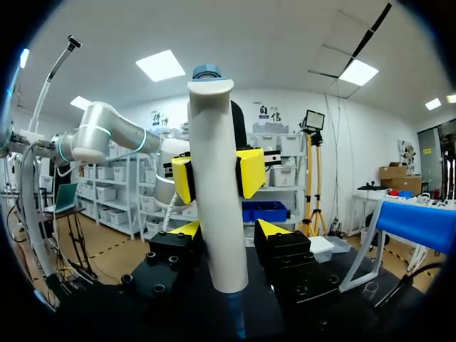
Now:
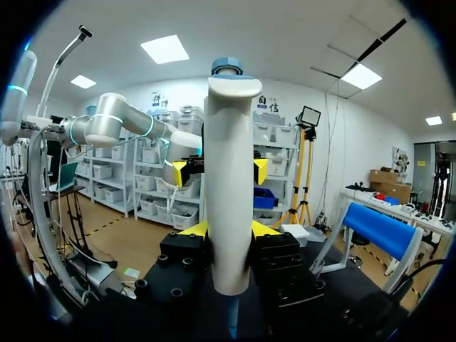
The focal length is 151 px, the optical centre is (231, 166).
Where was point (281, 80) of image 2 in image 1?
[279, 87]
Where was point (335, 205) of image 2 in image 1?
[349, 209]
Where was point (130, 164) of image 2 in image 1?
[134, 185]
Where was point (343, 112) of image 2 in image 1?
[345, 112]
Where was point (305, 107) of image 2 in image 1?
[308, 111]
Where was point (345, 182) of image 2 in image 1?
[356, 183]
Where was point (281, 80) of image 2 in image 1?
[280, 88]
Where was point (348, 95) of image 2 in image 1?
[348, 95]
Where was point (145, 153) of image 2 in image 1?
[148, 173]
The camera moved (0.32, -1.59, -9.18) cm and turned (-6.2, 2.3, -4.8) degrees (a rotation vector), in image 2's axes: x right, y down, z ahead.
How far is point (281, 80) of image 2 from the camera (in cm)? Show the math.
Match in image 1: (280, 88)
Lens distortion: too large to triangulate
Depth by eye ≈ 228.3 cm
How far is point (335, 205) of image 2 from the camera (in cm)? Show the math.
Match in image 1: (349, 209)
Lens distortion: too large to triangulate
Depth by eye ≈ 231.9 cm
